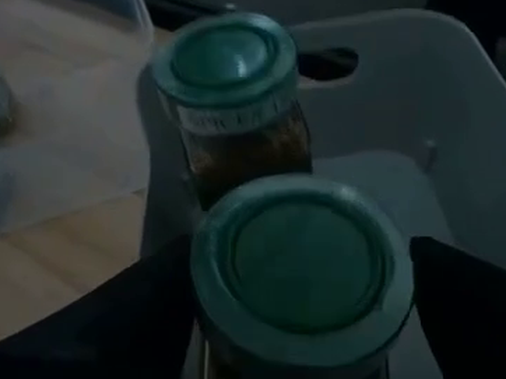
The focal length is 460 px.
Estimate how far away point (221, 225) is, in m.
0.096
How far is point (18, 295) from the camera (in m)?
0.217
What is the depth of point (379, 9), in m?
1.831
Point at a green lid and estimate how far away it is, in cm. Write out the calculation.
Location: (225, 65)
Edges: (155, 76), (294, 47)
Apparent span = √((294 - 155)² + (76 - 47)²) = 142 px
Real span ≈ 4.3 cm
Depth = focal length × real span / apparent span = 460 × 4.3 / 142 = 13.9 cm
